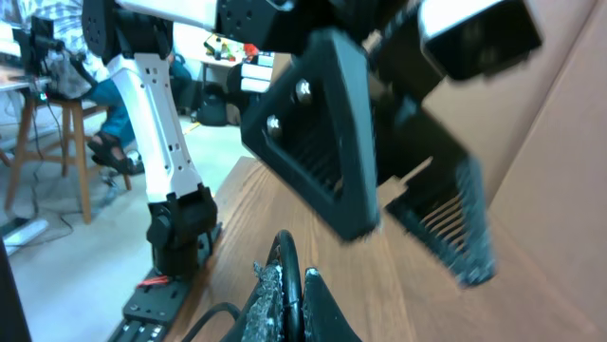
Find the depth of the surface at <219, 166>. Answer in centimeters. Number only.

277.5

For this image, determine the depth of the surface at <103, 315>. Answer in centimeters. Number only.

129.7

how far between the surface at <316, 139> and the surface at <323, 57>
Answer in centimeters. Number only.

3.3

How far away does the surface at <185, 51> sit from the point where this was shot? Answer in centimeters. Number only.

352.2

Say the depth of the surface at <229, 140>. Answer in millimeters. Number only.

3409

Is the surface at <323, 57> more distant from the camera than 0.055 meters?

Yep.

